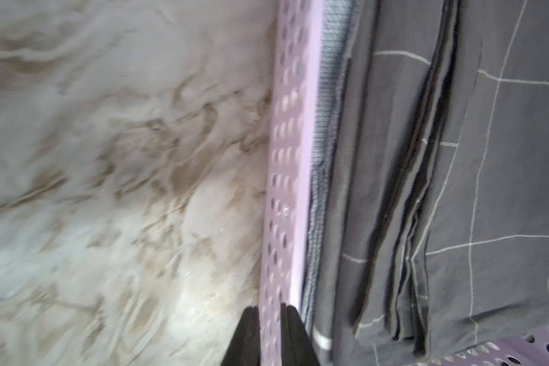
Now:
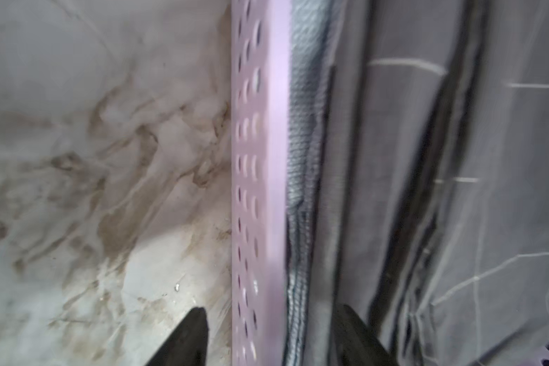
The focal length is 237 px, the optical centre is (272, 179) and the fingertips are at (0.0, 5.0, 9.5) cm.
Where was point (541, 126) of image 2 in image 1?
[529, 116]
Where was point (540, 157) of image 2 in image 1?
[531, 144]
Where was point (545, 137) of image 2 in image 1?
[534, 126]
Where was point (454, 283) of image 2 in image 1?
[449, 243]
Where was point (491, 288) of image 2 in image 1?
[486, 257]
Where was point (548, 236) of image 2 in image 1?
[544, 219]
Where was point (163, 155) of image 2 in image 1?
[220, 126]
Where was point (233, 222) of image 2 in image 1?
[268, 180]
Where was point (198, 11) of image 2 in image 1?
[252, 22]
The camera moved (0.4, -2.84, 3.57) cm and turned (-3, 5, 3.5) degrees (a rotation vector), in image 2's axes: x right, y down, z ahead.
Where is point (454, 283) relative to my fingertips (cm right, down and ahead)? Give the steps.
In image 1: (449, 243)
Lens distortion: small
Corrected for the turn = (449, 243) rotated by (3, -5, -3.5) degrees = (420, 217)
Parallax in y = 217 - 283 = -66 px
Pixels from centre = 217 - 179 = 38 px
Depth = (focal length * move down - pixels from centre * move ahead) / parallax = (237 * (-2.84) - 38 * 3.57) / (-66) = (-673.08 - 135.66) / (-66) = -808.74 / (-66) = 12.3 cm
Right of the camera: about 9.5 cm
Down from the camera: about 5.1 cm
Offset = (right, down, depth) - fingertips = (9.5, 5.1, 12.3) - (0.0, 5.0, 9.5) = (9.5, 0.1, 2.8) cm
Between the fingers? no
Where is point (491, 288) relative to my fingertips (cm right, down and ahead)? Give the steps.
In image 1: (486, 257)
Lens distortion: small
Corrected for the turn = (486, 257) rotated by (3, -5, -3.5) degrees = (452, 227)
Parallax in y = 227 - 288 = -61 px
Pixels from centre = 227 - 179 = 48 px
Depth = (focal length * move down - pixels from centre * move ahead) / parallax = (237 * (-2.84) - 48 * 3.57) / (-61) = (-673.08 - 171.36) / (-61) = -844.44 / (-61) = 13.8 cm
Right of the camera: about 12.9 cm
Down from the camera: about 5.9 cm
Offset = (right, down, depth) - fingertips = (12.9, 5.9, 13.8) - (0.0, 5.0, 9.5) = (12.9, 0.9, 4.3) cm
Between the fingers? no
